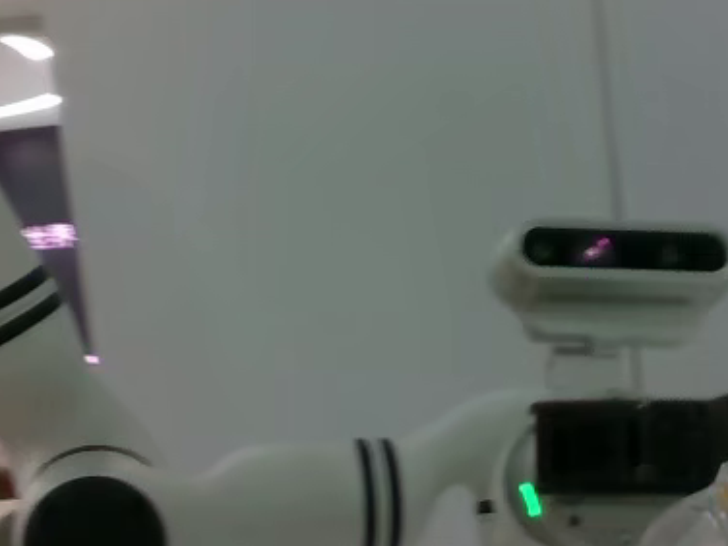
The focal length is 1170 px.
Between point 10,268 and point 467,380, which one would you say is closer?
point 10,268

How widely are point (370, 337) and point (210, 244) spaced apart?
12.9 cm

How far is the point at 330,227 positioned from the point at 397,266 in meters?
0.054

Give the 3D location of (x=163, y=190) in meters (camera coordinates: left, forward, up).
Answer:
(0.138, 0.817, 0.057)

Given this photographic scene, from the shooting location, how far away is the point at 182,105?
81.5 cm

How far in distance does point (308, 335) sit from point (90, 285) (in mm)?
155

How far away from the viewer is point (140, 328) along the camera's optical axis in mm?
821

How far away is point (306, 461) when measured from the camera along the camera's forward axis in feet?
1.821

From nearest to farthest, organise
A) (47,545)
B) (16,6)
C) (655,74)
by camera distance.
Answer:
(47,545), (655,74), (16,6)

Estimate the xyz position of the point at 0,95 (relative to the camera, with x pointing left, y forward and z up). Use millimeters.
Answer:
(1122, 3713, 549)

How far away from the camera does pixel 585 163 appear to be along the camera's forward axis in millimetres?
802

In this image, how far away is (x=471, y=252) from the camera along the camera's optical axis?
0.809m

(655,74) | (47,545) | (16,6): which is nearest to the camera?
(47,545)

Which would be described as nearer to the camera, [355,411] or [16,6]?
[355,411]

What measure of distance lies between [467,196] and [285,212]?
12.6 cm

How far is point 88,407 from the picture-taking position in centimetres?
53.7

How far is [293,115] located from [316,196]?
0.058 m

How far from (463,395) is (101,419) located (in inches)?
13.02

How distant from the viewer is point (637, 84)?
797 millimetres

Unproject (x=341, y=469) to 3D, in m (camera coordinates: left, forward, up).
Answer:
(0.011, 0.555, -0.093)

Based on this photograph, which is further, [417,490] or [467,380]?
[467,380]

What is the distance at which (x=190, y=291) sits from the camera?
0.819 metres

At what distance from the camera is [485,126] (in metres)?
0.806
